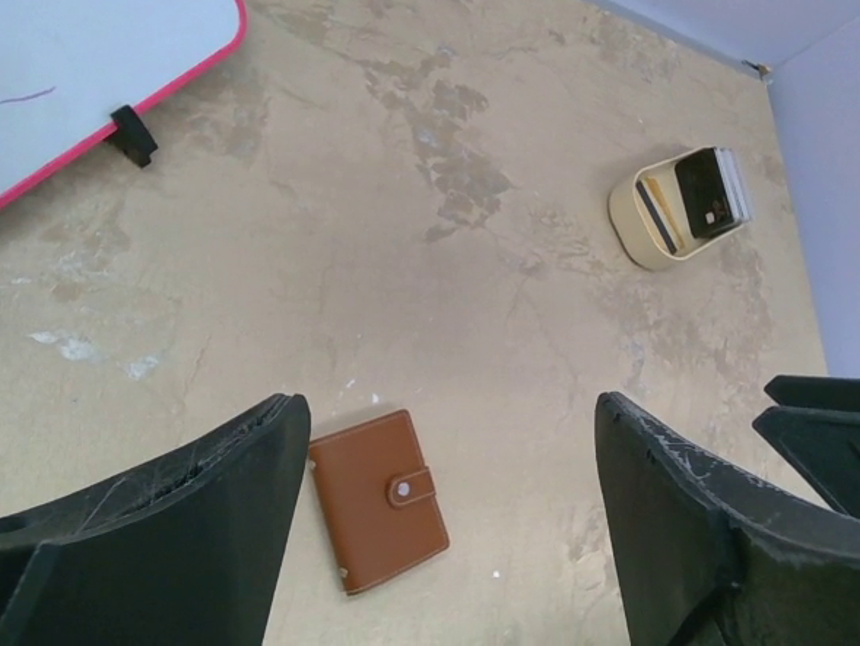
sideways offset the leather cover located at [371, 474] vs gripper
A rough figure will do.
left 0.07 meters
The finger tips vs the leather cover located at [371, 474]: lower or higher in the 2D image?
higher
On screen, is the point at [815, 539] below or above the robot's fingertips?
below
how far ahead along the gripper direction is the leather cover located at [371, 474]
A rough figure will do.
0.12 meters
